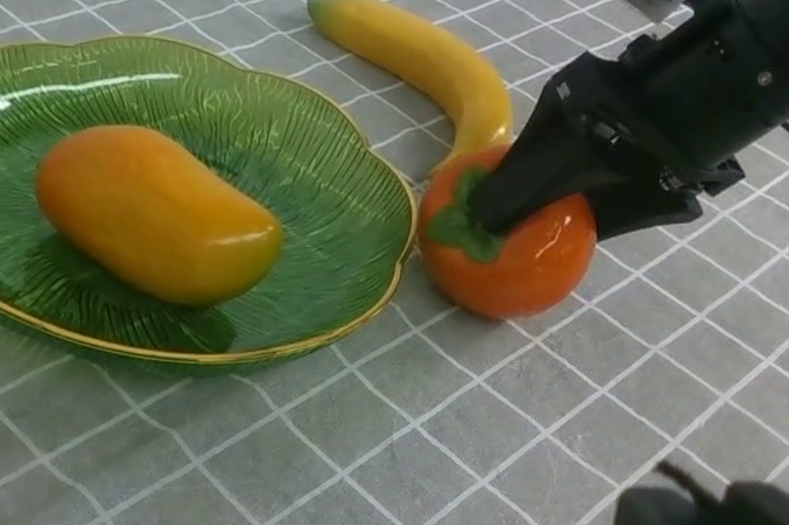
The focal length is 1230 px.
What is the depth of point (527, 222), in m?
0.564
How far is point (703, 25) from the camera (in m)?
0.509
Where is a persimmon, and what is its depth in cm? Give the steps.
Position in the image: (511, 274)
Opposite edges: (427, 190), (574, 286)
Size in the image = √((574 - 427)² + (286 - 190)²) = 176 px
True size ≈ 8.3 cm
Depth = focal length × true size / size in the image = 1230 × 8.3 / 176 = 58.0 cm
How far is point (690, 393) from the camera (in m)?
0.622
